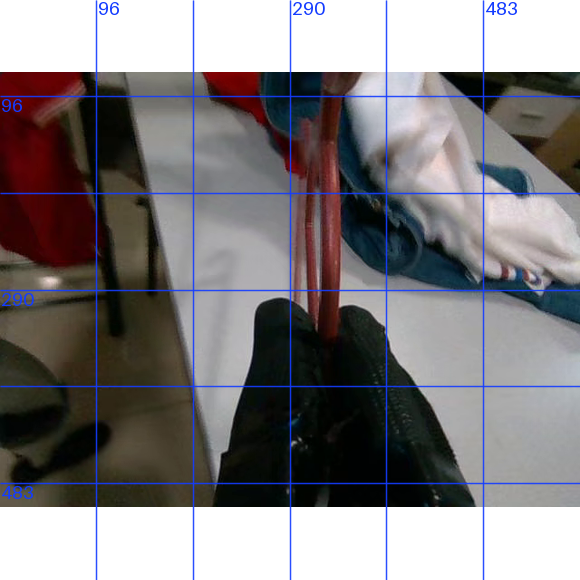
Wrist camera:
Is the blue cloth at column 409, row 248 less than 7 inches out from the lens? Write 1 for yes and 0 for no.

0

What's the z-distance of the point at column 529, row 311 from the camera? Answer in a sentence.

I'd estimate 14.3 inches.

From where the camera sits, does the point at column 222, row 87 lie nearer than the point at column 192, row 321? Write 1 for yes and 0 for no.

0

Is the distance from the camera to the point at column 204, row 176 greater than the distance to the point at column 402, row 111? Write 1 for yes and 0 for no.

1

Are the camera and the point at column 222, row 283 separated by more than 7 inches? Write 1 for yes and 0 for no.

1

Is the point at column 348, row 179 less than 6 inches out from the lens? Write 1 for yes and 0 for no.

0

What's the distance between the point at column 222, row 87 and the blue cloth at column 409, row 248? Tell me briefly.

roughly 12.2 inches

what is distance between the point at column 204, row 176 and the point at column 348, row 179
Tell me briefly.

Looks like 5.2 inches.

